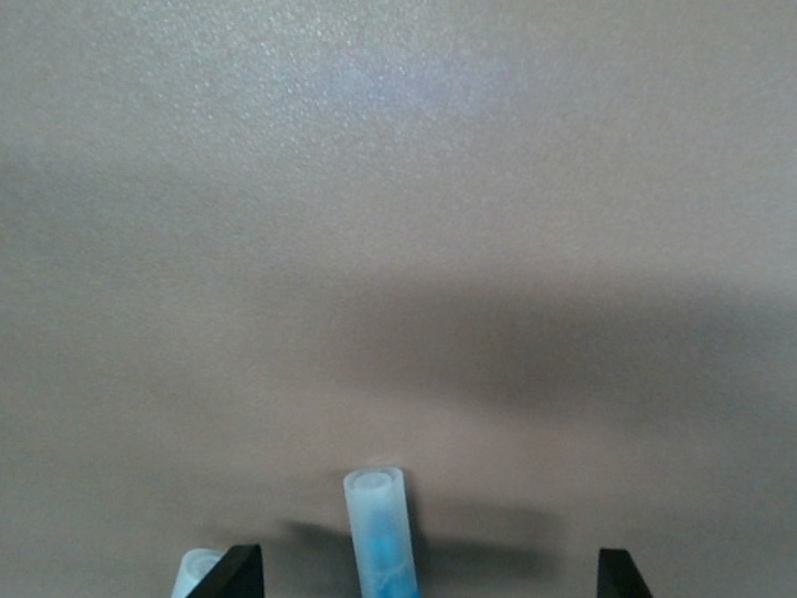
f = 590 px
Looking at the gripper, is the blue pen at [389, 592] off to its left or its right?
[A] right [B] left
B

